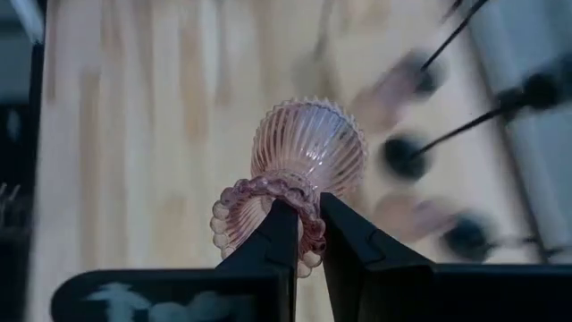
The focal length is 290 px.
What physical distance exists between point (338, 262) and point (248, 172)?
36.1 cm

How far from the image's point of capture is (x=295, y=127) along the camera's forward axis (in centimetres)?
13.4

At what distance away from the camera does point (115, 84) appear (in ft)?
1.534

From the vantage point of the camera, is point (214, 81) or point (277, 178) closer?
point (277, 178)

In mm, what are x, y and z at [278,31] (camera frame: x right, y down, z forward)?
(-11, -211, 478)

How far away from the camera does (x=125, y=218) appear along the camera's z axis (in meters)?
0.428

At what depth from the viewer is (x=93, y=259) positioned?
16.46 inches

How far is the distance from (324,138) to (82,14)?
0.565 metres

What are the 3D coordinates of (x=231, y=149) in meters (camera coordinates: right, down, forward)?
(-0.081, -0.015, 0.443)

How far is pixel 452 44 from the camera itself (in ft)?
1.362

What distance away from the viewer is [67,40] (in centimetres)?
48.4

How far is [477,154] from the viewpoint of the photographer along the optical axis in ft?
1.268

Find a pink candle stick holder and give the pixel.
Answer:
(299, 170)

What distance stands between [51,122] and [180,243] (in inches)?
11.33

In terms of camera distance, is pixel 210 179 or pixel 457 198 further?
pixel 210 179

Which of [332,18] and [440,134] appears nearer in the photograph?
[440,134]

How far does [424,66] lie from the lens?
1.347 ft

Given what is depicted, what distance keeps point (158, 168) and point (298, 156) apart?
1.216 ft
